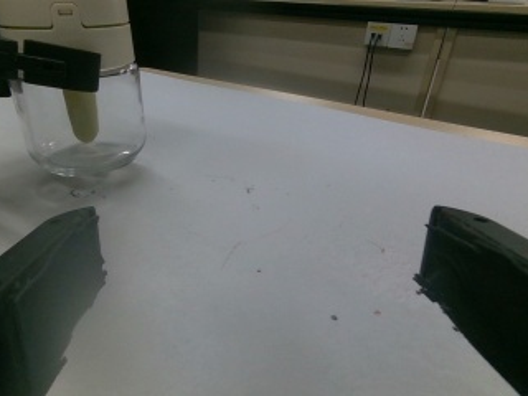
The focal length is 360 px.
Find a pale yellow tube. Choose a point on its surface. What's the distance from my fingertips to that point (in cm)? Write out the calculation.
Where the fingertips would meet: at (257, 218), depth ≈ 11.2 cm
Pale yellow tube: at (81, 106), depth ≈ 22.9 cm
Ahead = object depth - fingertip depth = 22.9 - 11.2 = 11.7 cm
Right of the fingertips ≈ -10.3 cm
Down from the fingertips ≈ -6.5 cm
Straight-line distance = √(ahead² + right² + down²) = √(11.7² + (-10.3)² + (-6.5)²) = 16.9 cm
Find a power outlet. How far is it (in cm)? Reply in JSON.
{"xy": [378, 28], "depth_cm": 130.7}
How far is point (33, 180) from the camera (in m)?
0.283
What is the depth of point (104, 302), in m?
0.178
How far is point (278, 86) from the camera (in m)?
1.620
